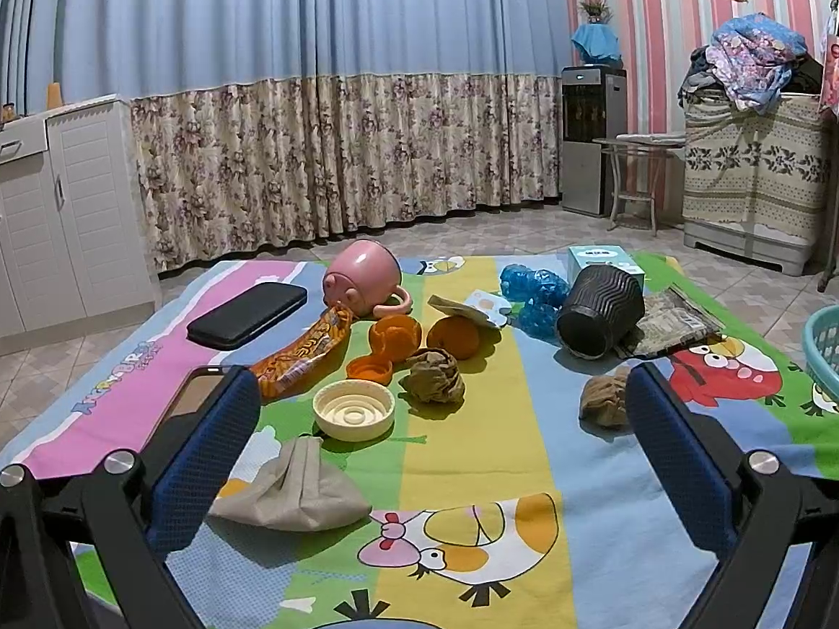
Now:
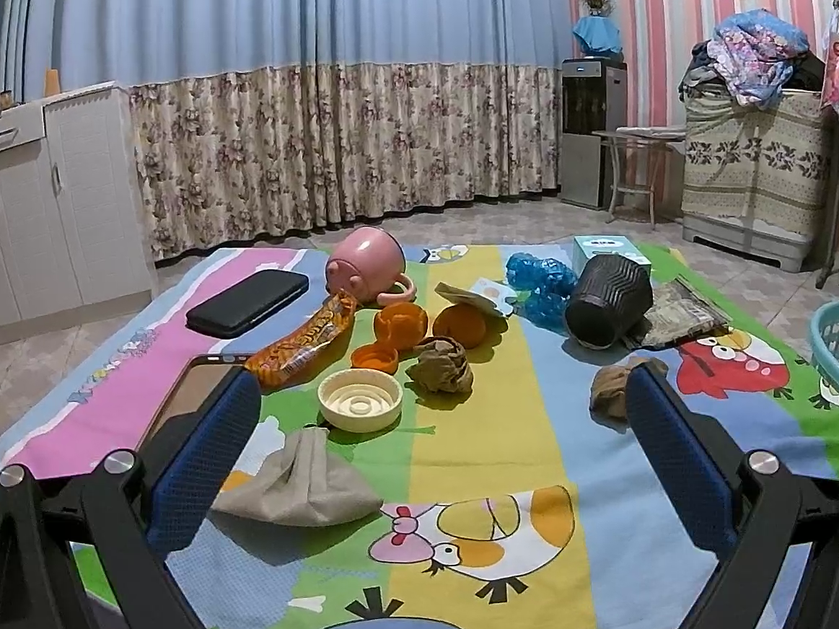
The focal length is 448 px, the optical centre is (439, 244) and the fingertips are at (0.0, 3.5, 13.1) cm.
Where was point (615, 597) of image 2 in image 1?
[597, 602]
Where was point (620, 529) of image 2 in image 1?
[605, 534]
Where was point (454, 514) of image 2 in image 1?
[441, 520]
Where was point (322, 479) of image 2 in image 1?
[314, 486]
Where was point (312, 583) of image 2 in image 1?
[304, 585]
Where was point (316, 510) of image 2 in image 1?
[307, 515]
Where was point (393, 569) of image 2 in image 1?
[381, 572]
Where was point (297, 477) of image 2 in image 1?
[290, 484]
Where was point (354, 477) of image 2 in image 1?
[345, 484]
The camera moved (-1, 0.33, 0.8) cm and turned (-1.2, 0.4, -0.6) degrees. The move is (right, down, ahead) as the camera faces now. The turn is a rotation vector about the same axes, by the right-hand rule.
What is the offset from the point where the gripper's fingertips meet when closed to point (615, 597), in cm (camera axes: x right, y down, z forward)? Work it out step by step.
In image 1: (597, 602)
Lens distortion: too large to triangulate
Estimated depth ≈ 14.5 cm
Right of the camera ≈ 8.1 cm
Down from the camera ≈ 16.2 cm
Offset = (right, down, depth) - fingertips = (8.1, 16.2, 14.5) - (0.0, 3.5, 13.1) = (8.1, 12.7, 1.4) cm
Is that point where the fingertips would close? no
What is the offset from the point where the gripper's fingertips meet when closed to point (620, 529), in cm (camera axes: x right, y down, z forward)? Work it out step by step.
In image 1: (605, 534)
Lens distortion: too large to triangulate
Estimated depth ≈ 18.4 cm
Right of the camera ≈ 9.4 cm
Down from the camera ≈ 14.8 cm
Offset = (right, down, depth) - fingertips = (9.4, 14.8, 18.4) - (0.0, 3.5, 13.1) = (9.4, 11.3, 5.3) cm
Is that point where the fingertips would close? no
